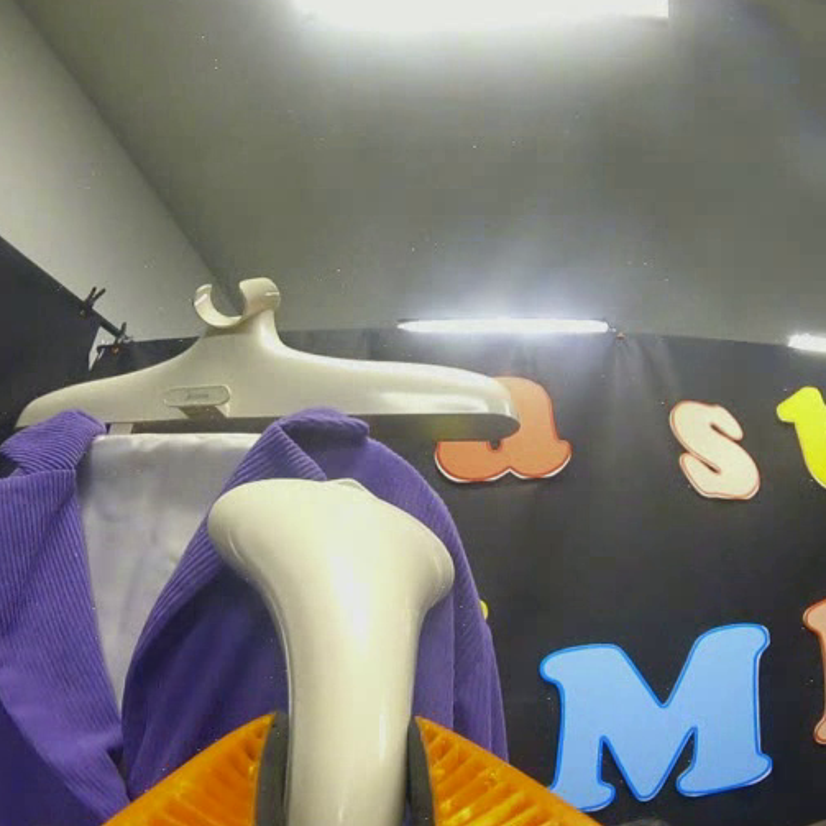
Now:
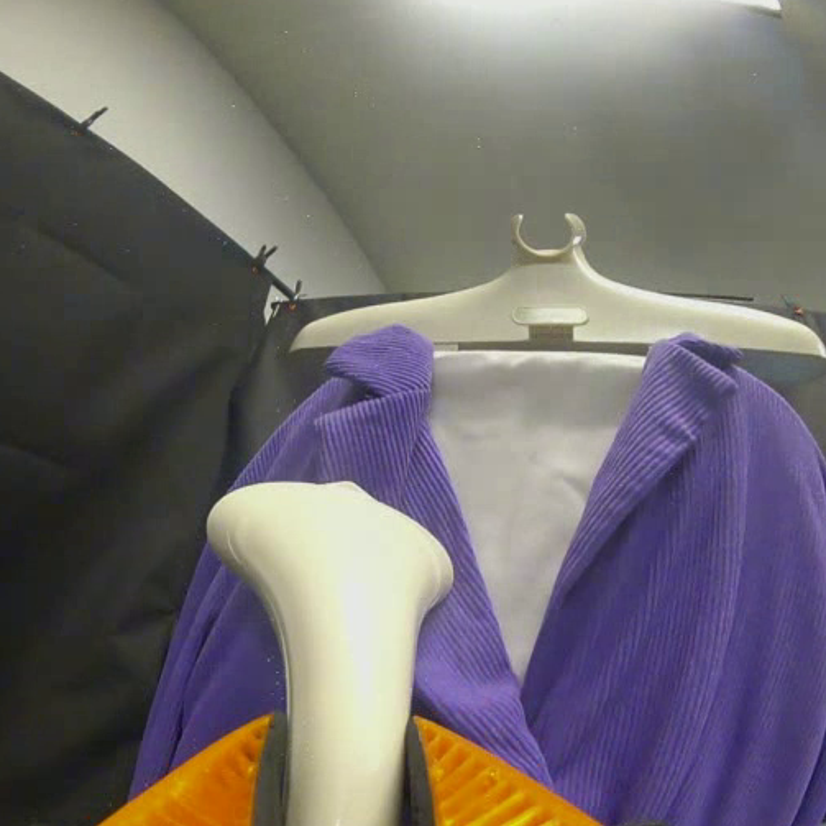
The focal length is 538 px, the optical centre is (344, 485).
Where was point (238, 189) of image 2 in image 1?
[79, 230]
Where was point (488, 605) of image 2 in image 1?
[99, 669]
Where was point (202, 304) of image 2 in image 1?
[25, 352]
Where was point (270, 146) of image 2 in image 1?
[126, 178]
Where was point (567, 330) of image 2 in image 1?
[213, 409]
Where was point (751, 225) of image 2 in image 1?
[606, 247]
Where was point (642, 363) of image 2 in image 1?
[252, 445]
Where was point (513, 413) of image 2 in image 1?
[146, 494]
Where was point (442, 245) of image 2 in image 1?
[292, 275]
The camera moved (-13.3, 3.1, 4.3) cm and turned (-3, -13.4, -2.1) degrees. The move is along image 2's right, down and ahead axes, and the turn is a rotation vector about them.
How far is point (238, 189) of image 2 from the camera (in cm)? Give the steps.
Match in image 1: (79, 230)
Lens distortion: too large to triangulate
Estimated depth ≈ 184.6 cm
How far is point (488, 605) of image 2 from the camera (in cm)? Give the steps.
Match in image 1: (99, 669)
Lens distortion: too large to triangulate
Estimated depth ≈ 22.7 cm
